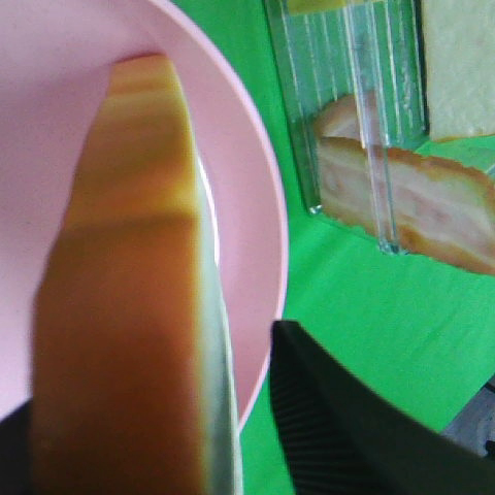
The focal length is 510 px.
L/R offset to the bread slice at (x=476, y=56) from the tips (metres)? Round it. Best guess: 0.14 metres right.
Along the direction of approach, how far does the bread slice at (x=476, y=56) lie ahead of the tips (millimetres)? 156 millimetres from the fingertips.
